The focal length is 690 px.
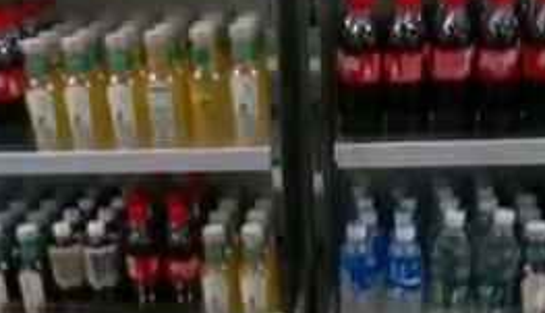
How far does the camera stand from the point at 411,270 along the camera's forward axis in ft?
3.778

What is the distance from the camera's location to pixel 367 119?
3.693ft

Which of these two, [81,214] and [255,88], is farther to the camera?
[81,214]

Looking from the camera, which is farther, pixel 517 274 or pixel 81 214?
pixel 81 214

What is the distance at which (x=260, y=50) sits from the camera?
44.92 inches

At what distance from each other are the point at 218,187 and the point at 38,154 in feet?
1.163

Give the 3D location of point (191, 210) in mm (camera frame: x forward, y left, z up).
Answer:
(1225, 145, -98)

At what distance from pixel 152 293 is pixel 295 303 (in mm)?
277

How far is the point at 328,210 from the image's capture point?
1.096 meters

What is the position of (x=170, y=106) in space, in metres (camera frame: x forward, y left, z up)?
(1.157, 0.170, 0.080)

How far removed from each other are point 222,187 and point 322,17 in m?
0.465

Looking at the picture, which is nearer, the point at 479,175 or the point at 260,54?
the point at 260,54

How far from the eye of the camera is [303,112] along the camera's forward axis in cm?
103.1

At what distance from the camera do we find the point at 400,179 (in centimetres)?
134.7

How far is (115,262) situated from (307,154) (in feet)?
1.429

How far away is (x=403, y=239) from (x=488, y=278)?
0.518ft

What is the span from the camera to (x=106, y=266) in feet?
4.057

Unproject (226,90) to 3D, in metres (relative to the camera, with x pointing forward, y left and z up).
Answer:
(1.148, 0.076, 0.107)

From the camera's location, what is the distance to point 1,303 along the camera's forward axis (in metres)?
1.279

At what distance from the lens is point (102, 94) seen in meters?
1.184

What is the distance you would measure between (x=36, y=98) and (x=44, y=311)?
1.314 ft
